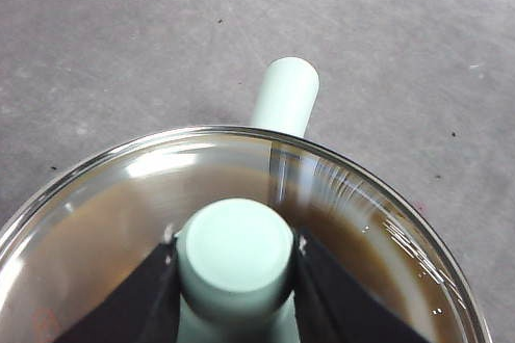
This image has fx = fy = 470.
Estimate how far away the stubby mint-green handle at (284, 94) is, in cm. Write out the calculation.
Actual size ≈ 2.9 cm
Edges: (261, 87), (313, 104)
Apparent size = √((313 − 261)² + (104 − 87)²) = 55 px
Depth = focal length × actual size ÷ apparent size = 470 × 2.9 ÷ 55 = 24.8 cm
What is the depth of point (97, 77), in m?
0.41
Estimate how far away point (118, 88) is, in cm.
40.3
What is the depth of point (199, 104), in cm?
40.0
